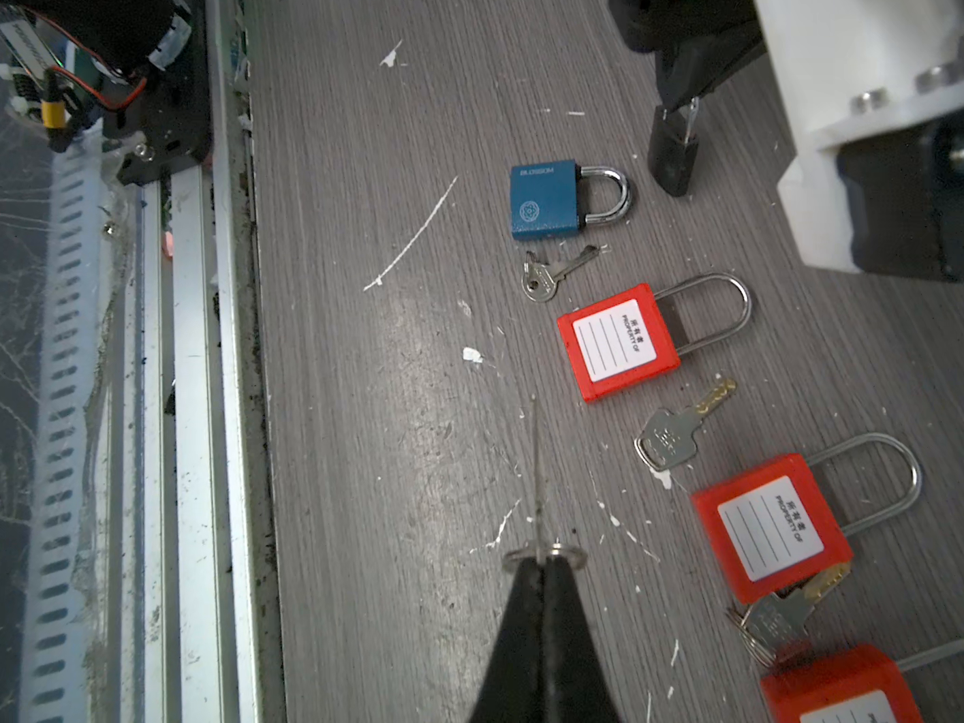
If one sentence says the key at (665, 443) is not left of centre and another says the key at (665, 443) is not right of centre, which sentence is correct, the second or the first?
the first

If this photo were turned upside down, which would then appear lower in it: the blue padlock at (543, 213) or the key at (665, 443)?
the blue padlock

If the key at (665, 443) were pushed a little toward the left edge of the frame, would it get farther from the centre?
no

